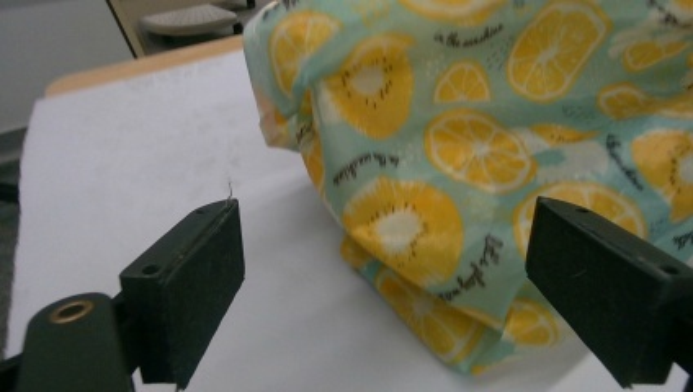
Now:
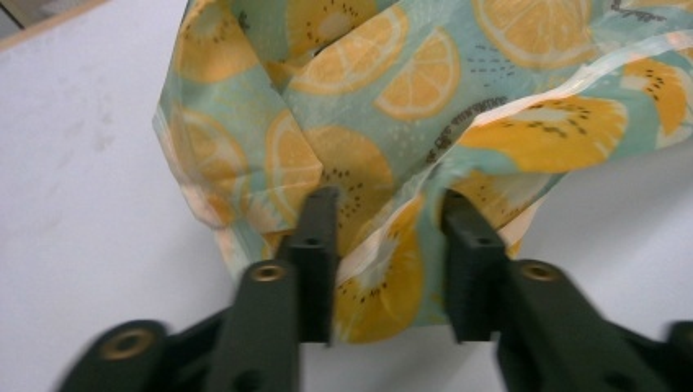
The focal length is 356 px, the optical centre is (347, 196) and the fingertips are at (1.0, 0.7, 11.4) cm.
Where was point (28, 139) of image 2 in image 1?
[163, 164]
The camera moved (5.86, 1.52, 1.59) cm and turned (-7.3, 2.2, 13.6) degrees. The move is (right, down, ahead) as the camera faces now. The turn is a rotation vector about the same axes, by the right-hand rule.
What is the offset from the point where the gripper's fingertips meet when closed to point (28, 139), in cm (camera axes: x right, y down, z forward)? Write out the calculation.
Match in image 1: (163, 164)
Lens distortion: small
With the camera's turn undone = (163, 164) rotated by (7.3, -2.2, -13.6) degrees = (135, 165)
Disparity in x = 135 - 28 = 107 px
Pixels from centre = 135 - 347 = -212 px
Depth = (focal length * move right - pixels from centre * move ahead) / disparity = (356 * 5.86 - (-212) * 1.59) / 107 = (2086.16 - (-337.08)) / 107 = 2423.24 / 107 = 22.6 cm
Right of the camera ≈ -20.4 cm
Down from the camera ≈ -3.6 cm
From the fingertips = (right, down, depth) - fingertips = (-20.4, -3.6, 22.6) - (1.0, 0.7, 11.4) = (-21.4, -4.3, 11.2) cm
Between the fingers? no
